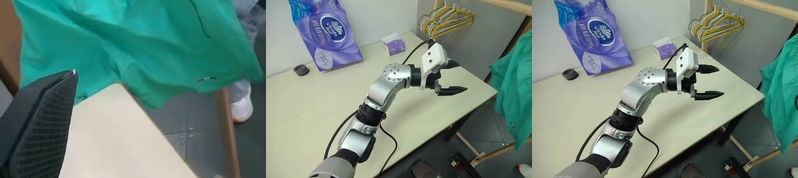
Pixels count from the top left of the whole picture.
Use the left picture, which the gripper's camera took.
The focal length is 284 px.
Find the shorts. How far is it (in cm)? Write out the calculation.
Position in the image: (123, 16)
Edge pixels: (20, 20), (233, 10)
Span in the image = √((233 − 20)² + (20 − 10)²) = 213 px
True span ≈ 31.3 cm
Distance from the camera = focal length × true span ÷ span in the image = 284 × 31.3 ÷ 213 = 41.7 cm
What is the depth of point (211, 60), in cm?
45.8
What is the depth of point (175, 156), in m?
0.324
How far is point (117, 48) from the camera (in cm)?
44.8
